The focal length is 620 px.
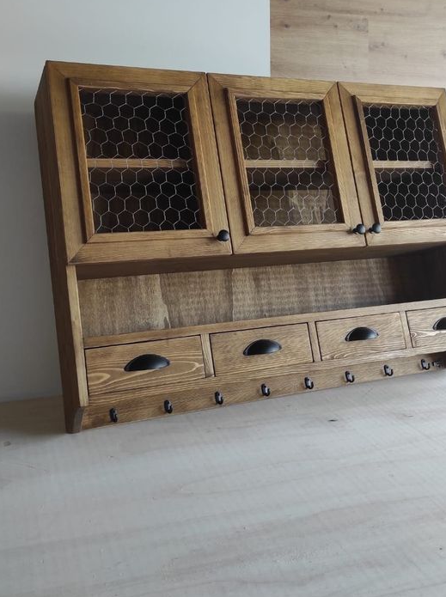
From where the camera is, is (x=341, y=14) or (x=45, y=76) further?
(x=341, y=14)

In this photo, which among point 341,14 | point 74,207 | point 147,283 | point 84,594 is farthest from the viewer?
point 341,14

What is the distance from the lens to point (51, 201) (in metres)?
1.39

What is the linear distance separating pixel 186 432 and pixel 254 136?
72cm

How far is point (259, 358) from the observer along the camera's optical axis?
4.65 ft

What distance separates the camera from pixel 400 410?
4.81 feet

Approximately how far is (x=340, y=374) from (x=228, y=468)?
53 centimetres

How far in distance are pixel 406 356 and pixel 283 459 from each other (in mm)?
523

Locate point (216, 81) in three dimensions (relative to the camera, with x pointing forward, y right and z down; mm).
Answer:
(1448, -14, -515)

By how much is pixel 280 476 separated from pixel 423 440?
335 mm

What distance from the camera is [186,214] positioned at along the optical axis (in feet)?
4.65

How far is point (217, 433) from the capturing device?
4.49ft

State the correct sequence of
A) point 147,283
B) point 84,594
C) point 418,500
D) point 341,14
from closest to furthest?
point 84,594 < point 418,500 < point 147,283 < point 341,14

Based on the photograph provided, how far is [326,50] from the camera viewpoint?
6.61 ft

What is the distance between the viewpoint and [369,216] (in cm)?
154

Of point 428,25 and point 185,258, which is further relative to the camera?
point 428,25

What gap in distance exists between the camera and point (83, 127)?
4.41ft

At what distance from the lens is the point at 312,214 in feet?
5.03

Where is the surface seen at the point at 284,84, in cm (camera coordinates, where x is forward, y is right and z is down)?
(151, 15, -53)

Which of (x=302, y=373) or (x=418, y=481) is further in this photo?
(x=302, y=373)

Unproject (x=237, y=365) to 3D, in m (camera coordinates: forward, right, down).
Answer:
(1.40, 0.03, 0.15)

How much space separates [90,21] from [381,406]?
49.5 inches

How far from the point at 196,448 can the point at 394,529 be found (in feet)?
1.51
